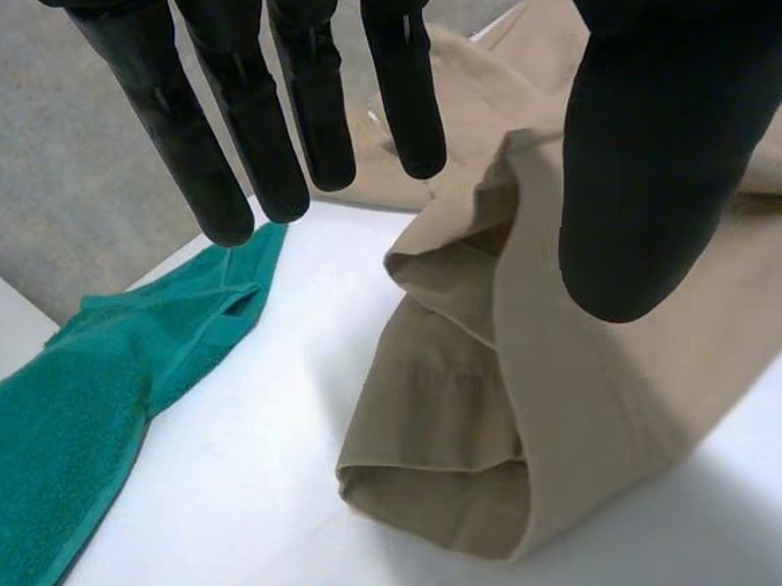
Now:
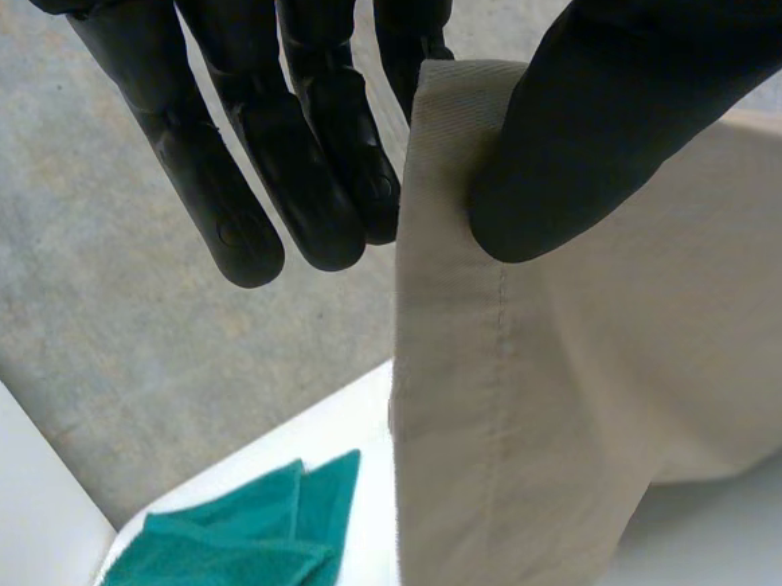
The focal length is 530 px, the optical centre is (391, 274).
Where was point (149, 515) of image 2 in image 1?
[86, 297]
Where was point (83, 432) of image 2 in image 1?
[10, 242]
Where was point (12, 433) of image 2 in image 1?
out of view
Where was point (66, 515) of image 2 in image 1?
[9, 318]
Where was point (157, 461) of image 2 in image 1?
[98, 266]
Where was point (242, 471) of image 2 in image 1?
[183, 262]
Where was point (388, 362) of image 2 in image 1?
hidden
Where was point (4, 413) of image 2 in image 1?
out of view
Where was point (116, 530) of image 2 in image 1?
hidden
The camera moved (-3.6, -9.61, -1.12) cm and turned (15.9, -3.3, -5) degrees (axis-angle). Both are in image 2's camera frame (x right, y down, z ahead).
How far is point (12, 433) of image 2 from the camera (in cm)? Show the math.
Match in image 1: out of view, so can't triangulate
Estimated depth ≈ 57.5 cm
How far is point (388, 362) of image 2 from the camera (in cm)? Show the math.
Match in image 1: hidden, so can't triangulate
Estimated depth ≈ 71.3 cm
